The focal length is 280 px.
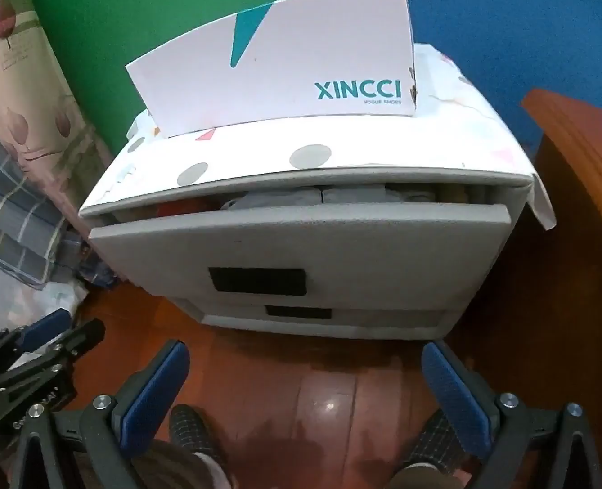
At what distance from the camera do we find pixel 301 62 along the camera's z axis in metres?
0.194

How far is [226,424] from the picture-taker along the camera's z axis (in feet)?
1.614

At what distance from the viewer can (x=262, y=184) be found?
7.98 inches

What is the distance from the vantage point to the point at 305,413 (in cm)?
48.0

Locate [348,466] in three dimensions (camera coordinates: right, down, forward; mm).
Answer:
(89, 420, 395)

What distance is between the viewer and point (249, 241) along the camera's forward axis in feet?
0.751

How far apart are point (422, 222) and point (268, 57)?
18.3cm

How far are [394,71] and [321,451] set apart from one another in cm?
59.3

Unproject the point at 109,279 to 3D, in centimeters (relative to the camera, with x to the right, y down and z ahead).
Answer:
(-67.5, 11.3, 79.7)

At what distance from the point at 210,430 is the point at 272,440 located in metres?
0.146

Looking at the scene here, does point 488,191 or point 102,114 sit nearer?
point 488,191

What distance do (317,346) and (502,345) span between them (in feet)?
1.223

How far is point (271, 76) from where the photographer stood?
0.695 feet

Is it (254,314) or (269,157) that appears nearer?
(269,157)

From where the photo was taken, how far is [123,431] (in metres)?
0.054

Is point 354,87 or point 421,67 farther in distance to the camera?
point 421,67

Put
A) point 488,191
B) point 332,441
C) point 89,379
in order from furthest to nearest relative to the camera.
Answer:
point 89,379 > point 332,441 > point 488,191

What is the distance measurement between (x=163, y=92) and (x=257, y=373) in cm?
54.9

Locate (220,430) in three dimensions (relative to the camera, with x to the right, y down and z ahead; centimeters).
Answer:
(-17.9, 40.2, 48.4)

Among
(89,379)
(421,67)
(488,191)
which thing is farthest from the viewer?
(89,379)

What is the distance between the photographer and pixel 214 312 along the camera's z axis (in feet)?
1.644

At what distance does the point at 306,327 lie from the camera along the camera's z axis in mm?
454

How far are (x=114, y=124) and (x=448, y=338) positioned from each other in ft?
3.344
